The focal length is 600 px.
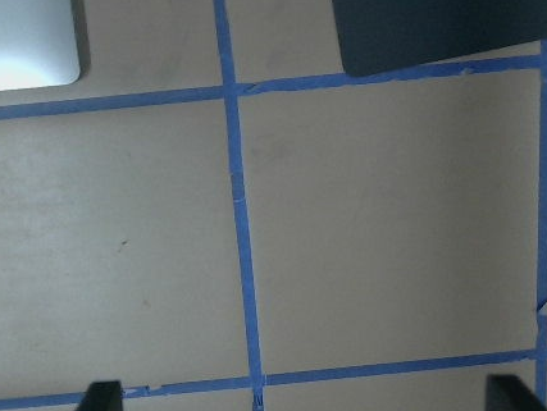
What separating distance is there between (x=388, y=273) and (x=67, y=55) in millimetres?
297

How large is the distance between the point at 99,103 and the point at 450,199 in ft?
0.916

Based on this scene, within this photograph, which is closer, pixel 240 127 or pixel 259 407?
pixel 240 127

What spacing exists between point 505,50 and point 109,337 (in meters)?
0.381

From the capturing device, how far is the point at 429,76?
44.4 centimetres

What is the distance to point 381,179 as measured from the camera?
464 mm

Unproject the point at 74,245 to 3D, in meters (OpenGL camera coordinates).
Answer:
(-0.156, -0.031, -0.466)

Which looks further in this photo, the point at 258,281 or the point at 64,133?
the point at 258,281

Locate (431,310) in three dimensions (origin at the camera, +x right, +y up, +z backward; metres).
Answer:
(0.128, -0.085, -0.494)

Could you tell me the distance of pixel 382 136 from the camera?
45.5 centimetres

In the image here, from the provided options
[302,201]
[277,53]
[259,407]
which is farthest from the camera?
[259,407]

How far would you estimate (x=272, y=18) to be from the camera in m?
0.429

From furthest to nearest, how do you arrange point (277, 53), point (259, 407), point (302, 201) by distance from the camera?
point (259, 407) → point (302, 201) → point (277, 53)

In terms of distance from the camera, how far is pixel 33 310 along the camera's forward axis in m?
0.478

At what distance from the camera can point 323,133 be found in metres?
0.452

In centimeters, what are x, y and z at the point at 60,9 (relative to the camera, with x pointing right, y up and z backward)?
(-15.1, 13.9, -41.3)

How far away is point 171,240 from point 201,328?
0.258 feet

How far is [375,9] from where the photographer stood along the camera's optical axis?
42.9 cm

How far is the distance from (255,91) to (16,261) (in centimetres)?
23.1

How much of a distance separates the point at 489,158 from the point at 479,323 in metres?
0.138

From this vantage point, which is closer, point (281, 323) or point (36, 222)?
point (36, 222)

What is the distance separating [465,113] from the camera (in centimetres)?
45.3

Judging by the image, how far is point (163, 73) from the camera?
0.435 metres
